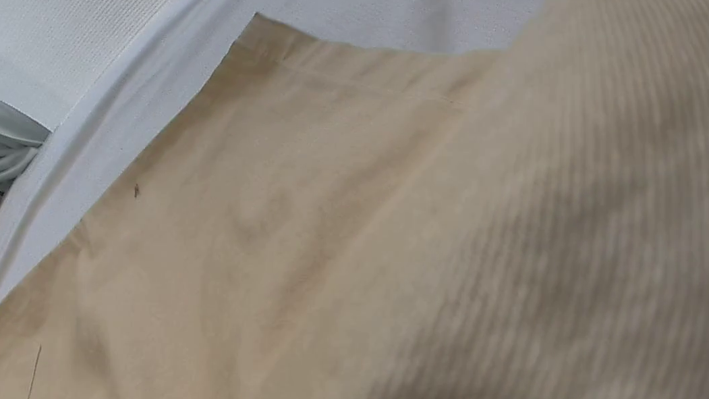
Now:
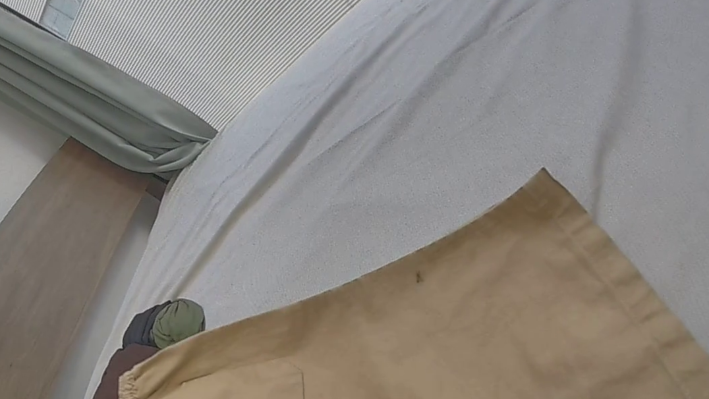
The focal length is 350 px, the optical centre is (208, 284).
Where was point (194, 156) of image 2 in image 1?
[28, 162]
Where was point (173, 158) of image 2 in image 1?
[5, 167]
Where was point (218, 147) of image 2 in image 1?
[47, 146]
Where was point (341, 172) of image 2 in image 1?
[126, 125]
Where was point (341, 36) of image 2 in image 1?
[167, 11]
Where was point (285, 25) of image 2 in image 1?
[118, 14]
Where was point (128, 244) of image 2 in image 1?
out of view
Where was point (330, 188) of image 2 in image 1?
[113, 146]
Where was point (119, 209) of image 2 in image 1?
out of view
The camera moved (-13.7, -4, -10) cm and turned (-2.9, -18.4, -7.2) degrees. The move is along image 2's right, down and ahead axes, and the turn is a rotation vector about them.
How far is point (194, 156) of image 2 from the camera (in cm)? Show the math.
Match in image 1: (28, 162)
Lens distortion: too large to triangulate
Estimated depth ~ 133.6 cm
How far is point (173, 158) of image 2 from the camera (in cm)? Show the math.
Match in image 1: (5, 167)
Lens distortion: too large to triangulate
Estimated depth ~ 133.9 cm
